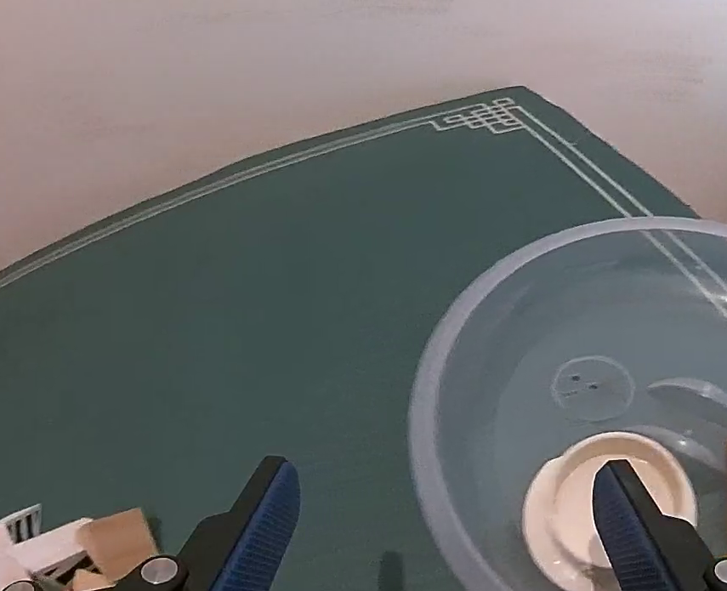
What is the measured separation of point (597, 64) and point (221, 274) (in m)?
0.435

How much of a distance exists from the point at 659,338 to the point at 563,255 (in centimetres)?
6.3

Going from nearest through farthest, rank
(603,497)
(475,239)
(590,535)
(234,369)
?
(603,497)
(590,535)
(234,369)
(475,239)

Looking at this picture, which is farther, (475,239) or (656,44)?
(656,44)

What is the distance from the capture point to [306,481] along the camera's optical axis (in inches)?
8.64

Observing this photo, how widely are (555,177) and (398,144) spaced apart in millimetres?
146

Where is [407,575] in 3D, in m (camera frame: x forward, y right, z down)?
(0.176, 0.014, 0.104)

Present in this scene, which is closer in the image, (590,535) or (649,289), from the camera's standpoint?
(590,535)

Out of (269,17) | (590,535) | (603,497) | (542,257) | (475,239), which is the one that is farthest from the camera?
(269,17)

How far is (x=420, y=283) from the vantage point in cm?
29.9

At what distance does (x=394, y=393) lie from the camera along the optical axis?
24.4cm

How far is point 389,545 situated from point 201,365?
0.159 metres

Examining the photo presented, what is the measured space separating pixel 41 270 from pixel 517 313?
1.487 feet

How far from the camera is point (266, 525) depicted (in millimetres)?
92

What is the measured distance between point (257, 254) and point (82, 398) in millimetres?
155

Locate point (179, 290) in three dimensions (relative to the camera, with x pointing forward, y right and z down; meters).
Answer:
(0.357, -0.131, -0.005)

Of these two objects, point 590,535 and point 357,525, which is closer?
point 590,535

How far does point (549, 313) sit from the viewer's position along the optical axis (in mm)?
239

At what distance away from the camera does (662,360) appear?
0.699 ft

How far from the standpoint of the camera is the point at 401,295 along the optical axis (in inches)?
11.62

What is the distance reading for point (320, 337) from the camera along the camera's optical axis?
28.6 cm

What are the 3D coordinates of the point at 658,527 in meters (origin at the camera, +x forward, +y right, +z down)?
(0.074, 0.050, 0.040)

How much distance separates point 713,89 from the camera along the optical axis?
503mm
